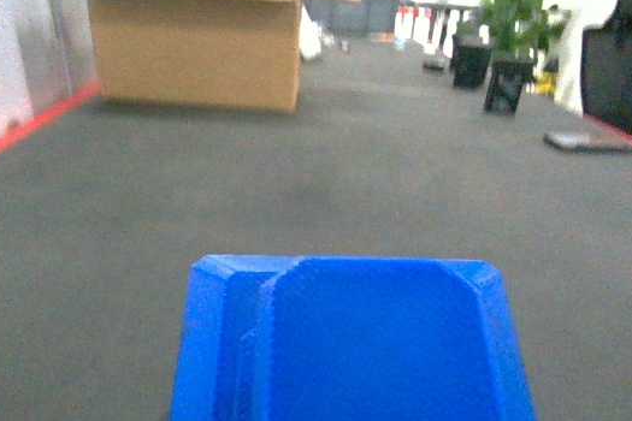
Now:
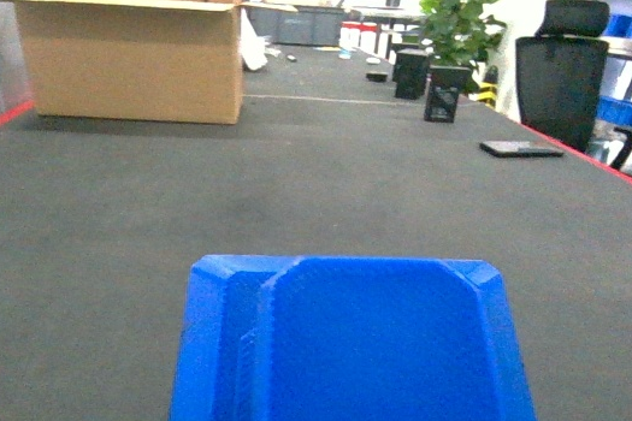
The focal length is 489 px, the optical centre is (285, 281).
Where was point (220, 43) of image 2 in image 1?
[281, 32]
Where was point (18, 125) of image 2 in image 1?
[86, 108]
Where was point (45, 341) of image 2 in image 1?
[122, 314]
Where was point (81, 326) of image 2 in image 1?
[154, 302]
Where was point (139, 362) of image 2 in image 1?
hidden
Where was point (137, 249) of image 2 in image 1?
[203, 231]
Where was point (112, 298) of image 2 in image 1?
[182, 277]
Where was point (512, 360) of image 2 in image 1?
on the gripper
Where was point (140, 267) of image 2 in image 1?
[207, 248]
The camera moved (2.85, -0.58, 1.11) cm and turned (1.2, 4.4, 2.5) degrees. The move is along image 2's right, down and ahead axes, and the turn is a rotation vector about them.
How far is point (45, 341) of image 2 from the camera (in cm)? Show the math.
Same point in image 1: (122, 314)
Lens distortion: small
Without the rotation = (122, 314) rotated by (-1.2, -4.4, -2.5) degrees = (81, 334)
Shift in x = 81 - 45 = 36 px
Pixels from centre = 81 - 285 = -204 px
Depth = (focal length * move right - pixels from centre * move ahead) / shift = (489 * 2.85 - (-204) * 1.11) / 36 = (1393.65 - (-226.44)) / 36 = 1620.09 / 36 = 45.0 cm
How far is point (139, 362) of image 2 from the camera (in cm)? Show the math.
Same point in image 1: hidden, so can't triangulate
Depth: about 42.3 cm
